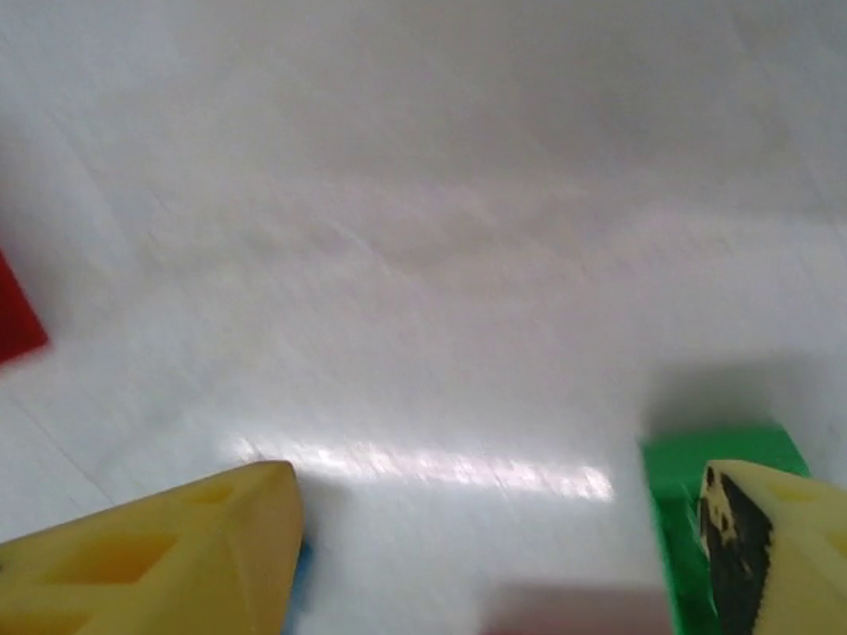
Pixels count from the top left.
<question>If I flick the red lego located at (16, 335) sideways toward whichever left-or-right border of the image is closest, does it go right or left?
A) left
B) right</question>
<answer>A) left</answer>
<question>If paint floods the photo upward from the bottom, does the green lego located at (675, 462) stay clear of it longer than the red lego located at (16, 335)?
A) no
B) yes</question>
<answer>A) no</answer>
<question>From the camera's view, the space between the red lego located at (16, 335) and the green lego located at (675, 462) lies on which side of the green lego located at (675, 462), right or left?
A) right
B) left</question>
<answer>B) left</answer>
